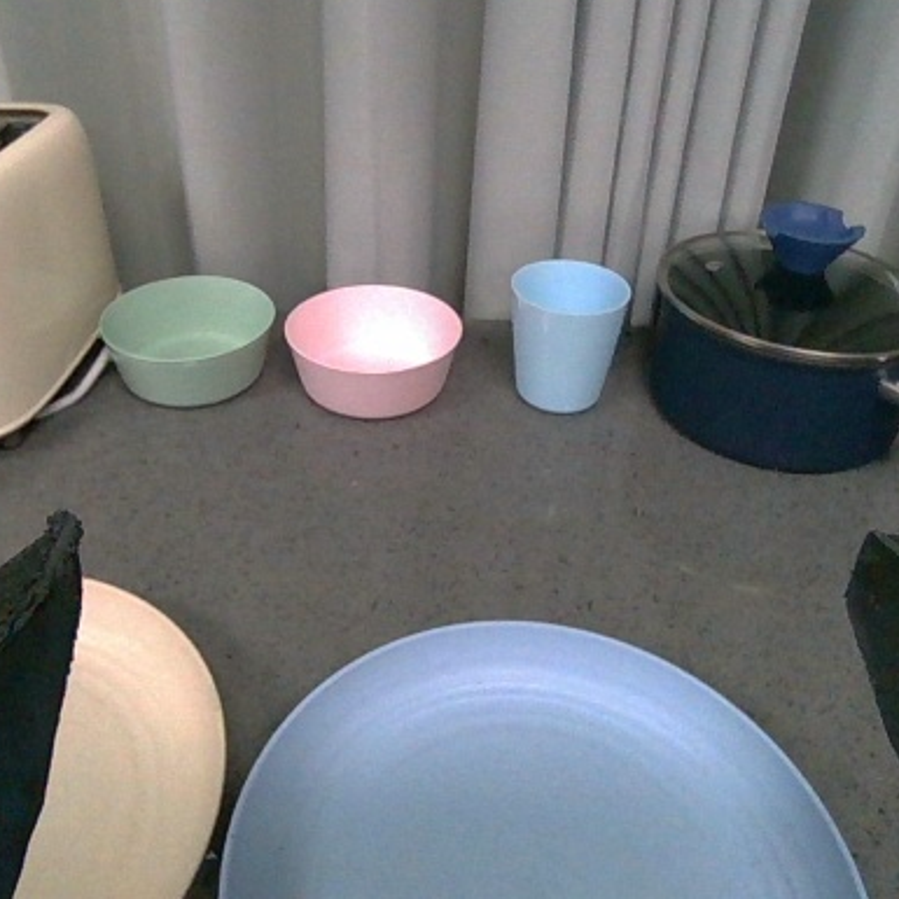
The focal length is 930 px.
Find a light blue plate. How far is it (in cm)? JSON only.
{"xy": [533, 771], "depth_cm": 38.4}
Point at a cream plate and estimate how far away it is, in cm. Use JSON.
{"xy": [136, 715], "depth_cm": 39.6}
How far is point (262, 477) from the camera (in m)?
0.560
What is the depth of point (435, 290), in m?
0.752
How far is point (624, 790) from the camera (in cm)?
37.7
